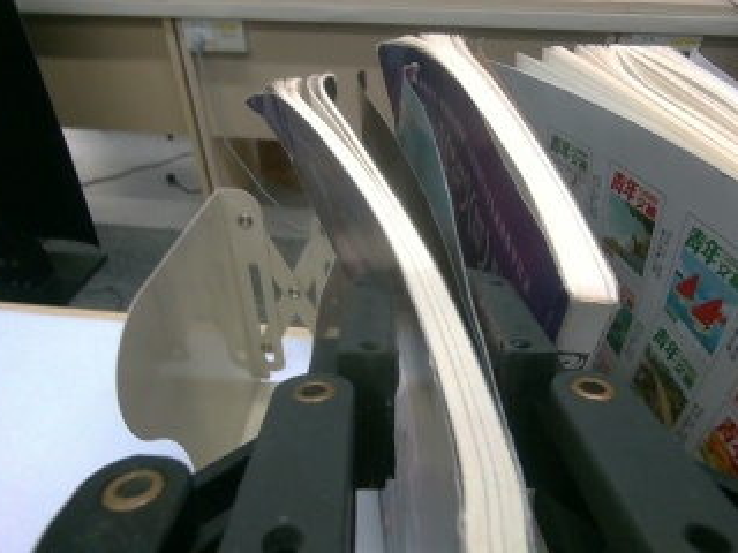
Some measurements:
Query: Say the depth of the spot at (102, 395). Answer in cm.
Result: That's 39.3 centimetres.
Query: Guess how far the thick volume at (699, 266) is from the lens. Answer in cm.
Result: Maybe 12.7 centimetres.
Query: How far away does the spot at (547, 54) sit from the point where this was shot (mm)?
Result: It's roughly 196 millimetres from the lens.
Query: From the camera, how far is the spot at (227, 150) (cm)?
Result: The camera is 171.0 centimetres from the spot at (227, 150).
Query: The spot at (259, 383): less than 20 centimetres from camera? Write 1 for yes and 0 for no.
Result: 0
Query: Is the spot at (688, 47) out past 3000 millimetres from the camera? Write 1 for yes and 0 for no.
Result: 0
